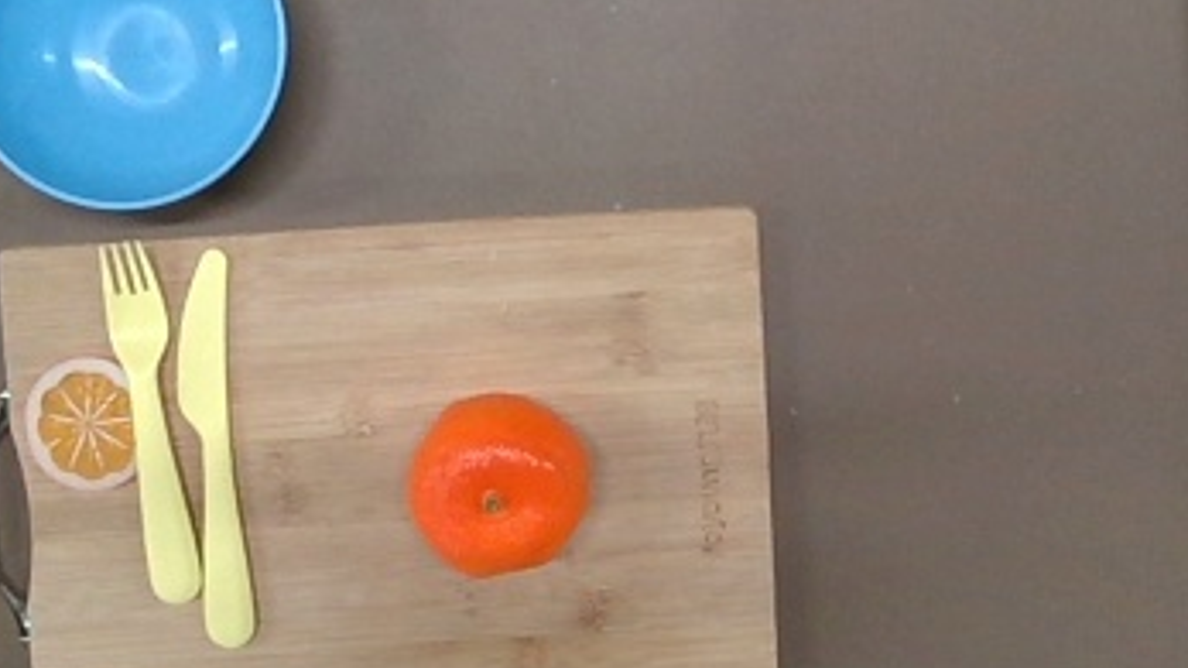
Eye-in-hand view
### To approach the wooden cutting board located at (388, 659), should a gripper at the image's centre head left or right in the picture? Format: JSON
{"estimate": "left"}

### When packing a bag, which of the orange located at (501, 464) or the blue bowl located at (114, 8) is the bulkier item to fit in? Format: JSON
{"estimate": "the blue bowl"}

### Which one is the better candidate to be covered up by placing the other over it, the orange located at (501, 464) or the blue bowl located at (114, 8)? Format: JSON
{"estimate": "the orange"}

